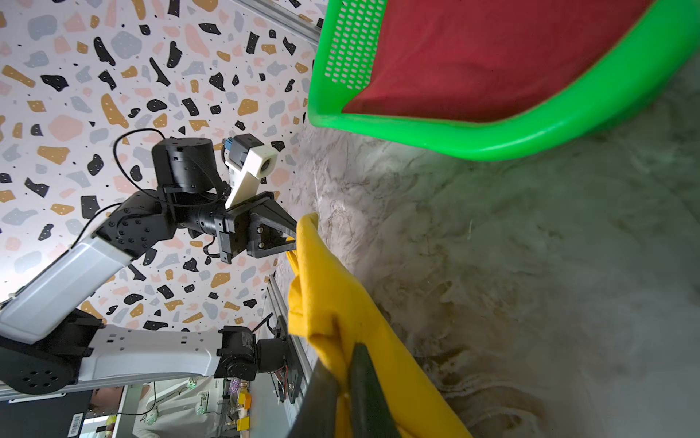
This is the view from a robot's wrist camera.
Q1. Which has the larger distance to the camera, the spot at (141, 316) or the spot at (251, 348)?
A1. spot at (141, 316)

Q2. Along the viewing direction, how far away is the spot at (100, 233), in inches? Digits only.
A2. 12.0

Q3. How far off is the spot at (276, 47) from whoever took this picture, in inches? Digits only.
A3. 28.1

Q4. I need to know if the spot at (349, 199) is closer than 6.6in to the camera. Reply YES or NO.
A4. NO.

Q5. Which is closer to where the photo was taken from, the spot at (240, 335) or the spot at (241, 299)?
A5. spot at (240, 335)

Q6. distance the spot at (276, 47) and the spot at (100, 233)
Measure in inches. Digits only.
A6. 25.1

Q7. Find the distance between the spot at (240, 335) and the spot at (251, 348). Measure in inches. Digits only.
A7. 1.4

